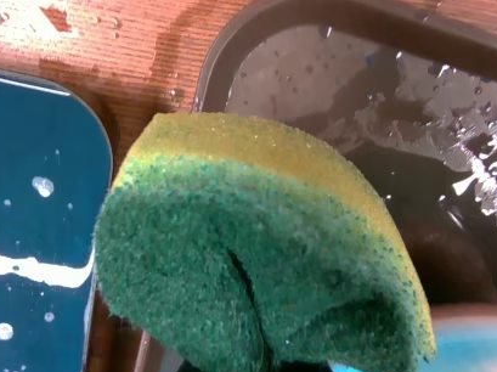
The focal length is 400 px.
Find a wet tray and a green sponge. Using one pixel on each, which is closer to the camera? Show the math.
Wet tray: at (489, 131), depth ≈ 18.2 cm
Green sponge: at (253, 264), depth ≈ 6.0 cm
Comparison: 6.0 < 18.2
Closer: green sponge
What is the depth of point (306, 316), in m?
0.062
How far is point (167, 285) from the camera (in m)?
0.061
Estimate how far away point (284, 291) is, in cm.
6.1
